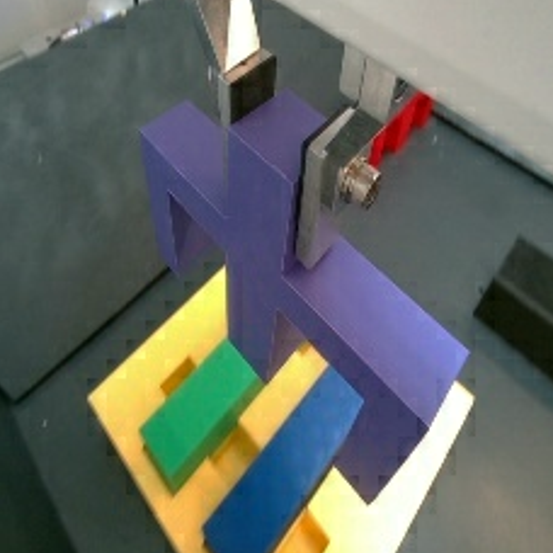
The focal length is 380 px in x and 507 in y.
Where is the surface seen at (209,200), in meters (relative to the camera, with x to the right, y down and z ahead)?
(-0.030, -0.025, 0.167)

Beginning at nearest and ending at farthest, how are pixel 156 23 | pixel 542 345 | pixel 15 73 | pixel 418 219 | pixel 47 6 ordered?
pixel 15 73, pixel 542 345, pixel 156 23, pixel 418 219, pixel 47 6

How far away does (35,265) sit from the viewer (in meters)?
0.356

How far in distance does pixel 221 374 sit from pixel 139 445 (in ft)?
0.252

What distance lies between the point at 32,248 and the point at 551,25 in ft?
1.336

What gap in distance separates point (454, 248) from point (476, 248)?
0.028m

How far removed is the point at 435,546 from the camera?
316 mm

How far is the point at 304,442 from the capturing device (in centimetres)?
27.1

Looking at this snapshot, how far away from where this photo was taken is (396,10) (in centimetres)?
6.7

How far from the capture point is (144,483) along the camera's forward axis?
10.83 inches

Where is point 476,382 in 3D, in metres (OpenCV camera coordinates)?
(0.203, 0.081, 0.394)

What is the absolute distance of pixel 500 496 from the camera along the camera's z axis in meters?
0.340

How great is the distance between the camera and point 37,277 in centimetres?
35.7

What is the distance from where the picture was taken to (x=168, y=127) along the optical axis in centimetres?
18.9

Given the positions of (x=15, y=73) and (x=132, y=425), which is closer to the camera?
(x=132, y=425)

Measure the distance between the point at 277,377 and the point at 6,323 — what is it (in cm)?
25.9

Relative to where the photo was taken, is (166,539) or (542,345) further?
(542,345)

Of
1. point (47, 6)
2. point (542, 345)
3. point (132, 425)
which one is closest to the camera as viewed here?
point (132, 425)

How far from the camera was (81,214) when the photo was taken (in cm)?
38.0

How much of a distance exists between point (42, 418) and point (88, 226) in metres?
0.148

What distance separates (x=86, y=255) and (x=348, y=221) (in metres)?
0.313

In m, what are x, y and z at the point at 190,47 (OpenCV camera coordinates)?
(-0.103, -0.205, 0.449)

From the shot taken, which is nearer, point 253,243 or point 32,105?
point 253,243
